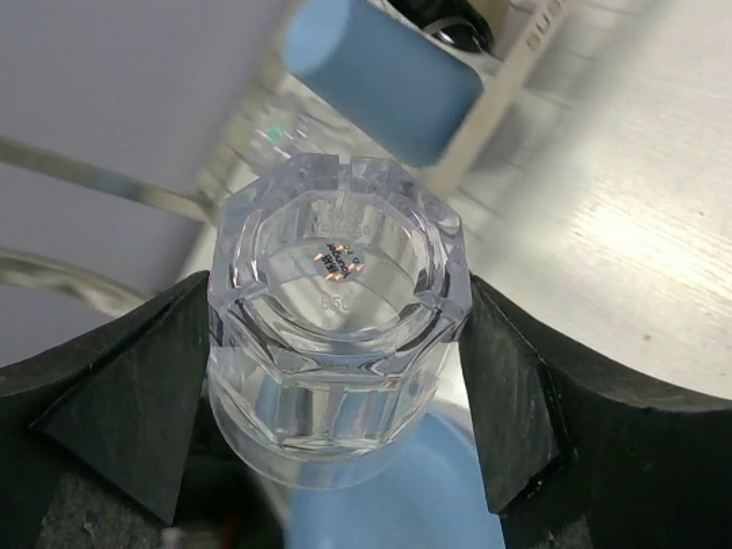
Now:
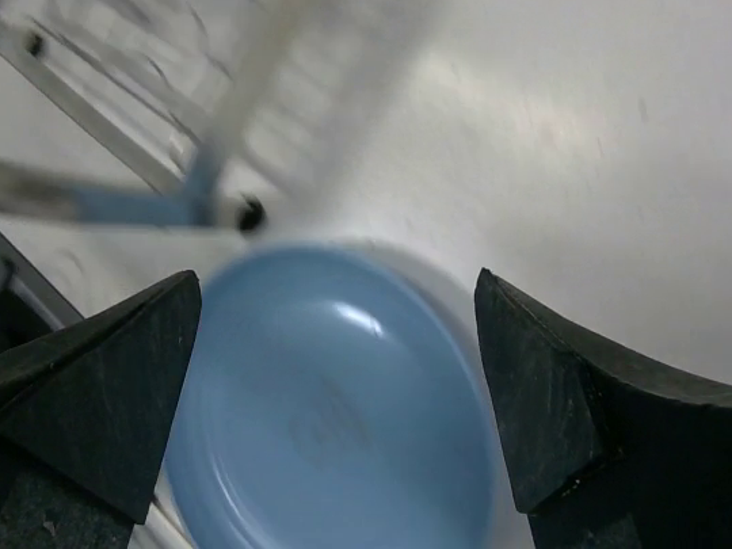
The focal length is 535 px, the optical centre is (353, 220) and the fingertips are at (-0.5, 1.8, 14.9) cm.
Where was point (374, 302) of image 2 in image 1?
[446, 449]
